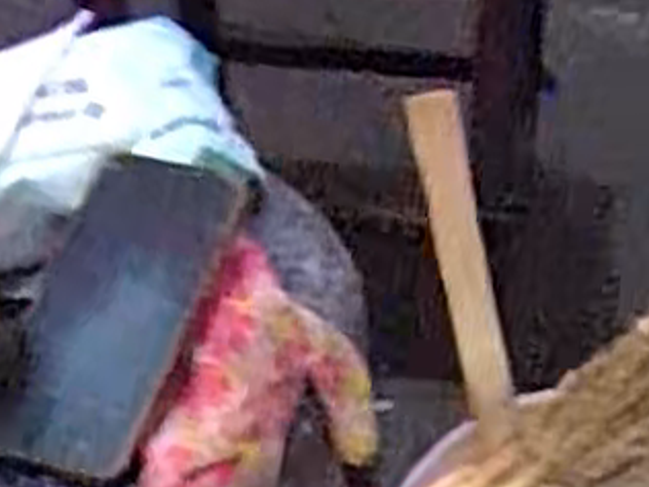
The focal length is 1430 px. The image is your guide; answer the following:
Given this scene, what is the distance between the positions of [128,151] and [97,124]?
0.84 inches

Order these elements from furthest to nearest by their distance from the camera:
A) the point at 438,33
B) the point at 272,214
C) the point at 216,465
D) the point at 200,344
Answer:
the point at 438,33 → the point at 272,214 → the point at 200,344 → the point at 216,465

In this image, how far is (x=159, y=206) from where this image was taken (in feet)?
2.20

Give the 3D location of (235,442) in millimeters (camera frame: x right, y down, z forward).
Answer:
(-37, 83, 588)

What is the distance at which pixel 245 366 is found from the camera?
2.070 feet

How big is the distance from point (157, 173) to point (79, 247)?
51 mm

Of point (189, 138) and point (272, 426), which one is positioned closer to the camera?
point (272, 426)

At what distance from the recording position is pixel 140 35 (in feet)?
2.45

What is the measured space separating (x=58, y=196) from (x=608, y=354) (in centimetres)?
27.4

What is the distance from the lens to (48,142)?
0.70 meters

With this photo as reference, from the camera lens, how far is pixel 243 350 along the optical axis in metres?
0.64

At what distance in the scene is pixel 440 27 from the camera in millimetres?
984

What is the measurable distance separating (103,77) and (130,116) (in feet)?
0.09

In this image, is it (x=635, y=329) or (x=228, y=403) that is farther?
(x=635, y=329)

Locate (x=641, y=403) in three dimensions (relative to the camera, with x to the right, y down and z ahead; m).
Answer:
(0.145, 0.073, 0.660)

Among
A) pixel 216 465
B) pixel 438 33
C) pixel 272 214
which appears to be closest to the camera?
pixel 216 465

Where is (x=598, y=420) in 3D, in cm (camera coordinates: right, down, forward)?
(12.5, 8.1, 66.0)

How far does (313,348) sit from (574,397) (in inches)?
5.51

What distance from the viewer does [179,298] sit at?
0.66 m

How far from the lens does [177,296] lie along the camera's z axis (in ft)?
2.16

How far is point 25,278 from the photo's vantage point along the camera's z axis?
679mm

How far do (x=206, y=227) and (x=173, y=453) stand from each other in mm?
120

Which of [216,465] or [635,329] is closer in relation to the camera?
[216,465]
